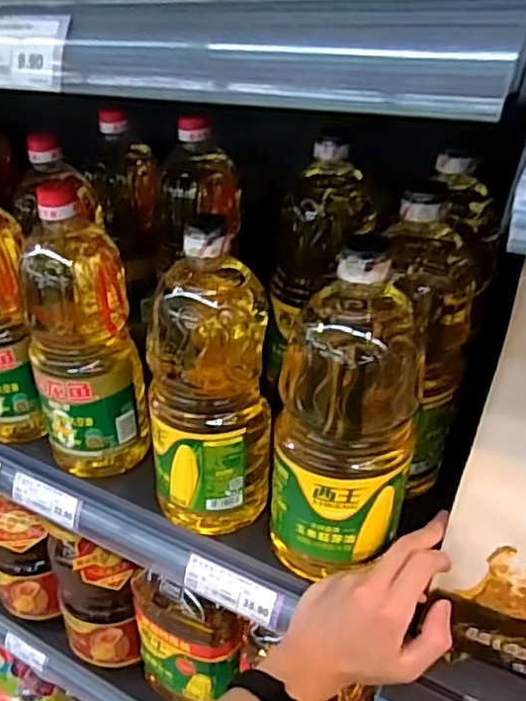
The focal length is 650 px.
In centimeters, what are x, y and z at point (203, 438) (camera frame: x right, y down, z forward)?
(-5.2, 7.6, 53.9)

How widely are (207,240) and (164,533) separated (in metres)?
0.29

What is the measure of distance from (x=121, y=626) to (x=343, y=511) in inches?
21.43

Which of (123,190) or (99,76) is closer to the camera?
(99,76)

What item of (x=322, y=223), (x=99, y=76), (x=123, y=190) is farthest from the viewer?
(x=123, y=190)

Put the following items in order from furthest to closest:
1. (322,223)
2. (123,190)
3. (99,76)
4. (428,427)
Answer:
(123,190) → (322,223) → (428,427) → (99,76)

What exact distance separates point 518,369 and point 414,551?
148mm

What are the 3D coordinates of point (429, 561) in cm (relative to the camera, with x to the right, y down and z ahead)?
(12.2, 15.9, 48.7)

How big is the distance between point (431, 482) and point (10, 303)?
458mm

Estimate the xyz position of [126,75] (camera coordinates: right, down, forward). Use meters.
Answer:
(-0.079, -0.148, 0.378)

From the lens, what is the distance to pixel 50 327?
566 millimetres

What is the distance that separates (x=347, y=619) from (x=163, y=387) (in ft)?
0.78

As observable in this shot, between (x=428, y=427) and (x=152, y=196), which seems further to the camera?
(x=152, y=196)

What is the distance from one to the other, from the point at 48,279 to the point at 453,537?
15.48 inches

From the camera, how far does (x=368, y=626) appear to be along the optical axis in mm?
471

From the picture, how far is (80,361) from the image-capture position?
1.967 feet

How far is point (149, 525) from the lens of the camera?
0.62m

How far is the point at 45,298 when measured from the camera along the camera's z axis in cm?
55.5

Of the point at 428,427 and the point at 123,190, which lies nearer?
the point at 428,427

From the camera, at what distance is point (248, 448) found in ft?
1.90

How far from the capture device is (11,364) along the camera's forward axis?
0.65m

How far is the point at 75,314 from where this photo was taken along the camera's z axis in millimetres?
570

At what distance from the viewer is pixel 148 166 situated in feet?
2.69
